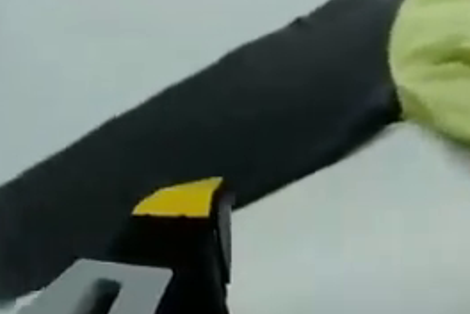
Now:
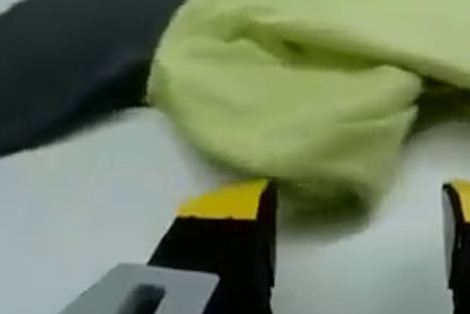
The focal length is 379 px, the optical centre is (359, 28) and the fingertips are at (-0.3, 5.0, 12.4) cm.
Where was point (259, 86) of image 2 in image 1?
out of view
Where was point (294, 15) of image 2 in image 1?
out of view
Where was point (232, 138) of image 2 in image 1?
out of view
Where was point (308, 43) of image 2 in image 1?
out of view
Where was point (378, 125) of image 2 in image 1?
out of view
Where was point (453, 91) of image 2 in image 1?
out of view
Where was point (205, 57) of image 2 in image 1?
[435, 79]
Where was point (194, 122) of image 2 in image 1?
[453, 125]
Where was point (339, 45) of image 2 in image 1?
out of view
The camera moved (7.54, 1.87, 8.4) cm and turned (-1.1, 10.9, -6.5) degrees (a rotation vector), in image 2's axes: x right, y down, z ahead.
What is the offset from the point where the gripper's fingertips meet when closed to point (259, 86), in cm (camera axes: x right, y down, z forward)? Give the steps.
In image 1: out of view, so can't triangulate
Depth ≈ 16.3 cm
Right of the camera = (x − centre x) × depth ÷ focal length = (259 − 359) × 16.3 ÷ 379 = -4.3 cm
Down from the camera = (y − centre y) × depth ÷ focal length = (86 − 28) × 16.3 ÷ 379 = 2.5 cm
From the fingertips = (right, down, depth) − fingertips = (-4.3, 2.5, 16.3) − (-0.3, 5.0, 12.4) = (-4.0, -2.5, 3.9) cm
Between the fingers? no
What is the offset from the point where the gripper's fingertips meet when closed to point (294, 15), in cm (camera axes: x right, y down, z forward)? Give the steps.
In image 1: out of view, so can't triangulate
Depth ≈ 19.4 cm
Right of the camera = (x − centre x) × depth ÷ focal length = (294 − 359) × 19.4 ÷ 379 = -3.3 cm
Down from the camera = (y − centre y) × depth ÷ focal length = (15 − 28) × 19.4 ÷ 379 = -0.7 cm
From the fingertips = (right, down, depth) − fingertips = (-3.3, -0.7, 19.4) − (-0.3, 5.0, 12.4) = (-3.0, -5.7, 7.0) cm
Between the fingers? no
